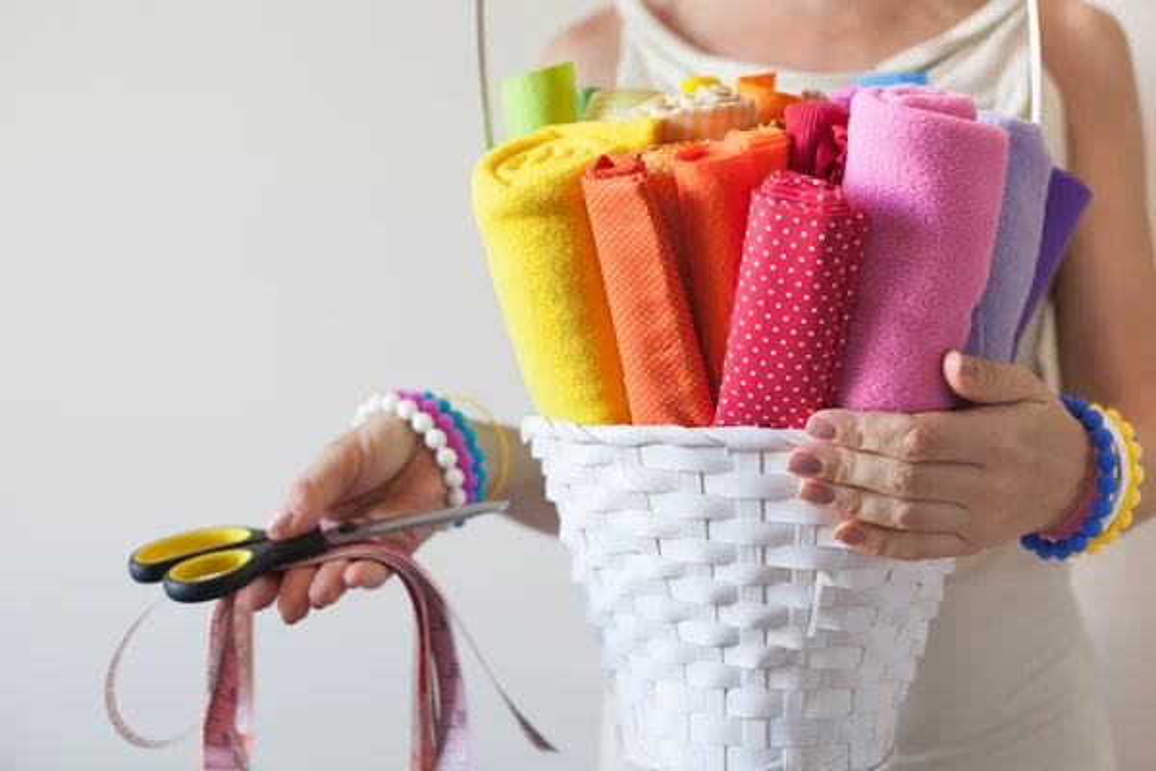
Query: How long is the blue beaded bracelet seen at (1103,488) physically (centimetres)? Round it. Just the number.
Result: 8
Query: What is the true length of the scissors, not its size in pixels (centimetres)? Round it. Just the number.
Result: 20
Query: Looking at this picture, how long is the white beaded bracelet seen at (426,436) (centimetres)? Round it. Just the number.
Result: 8
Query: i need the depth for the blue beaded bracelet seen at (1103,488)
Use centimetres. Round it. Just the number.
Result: 86
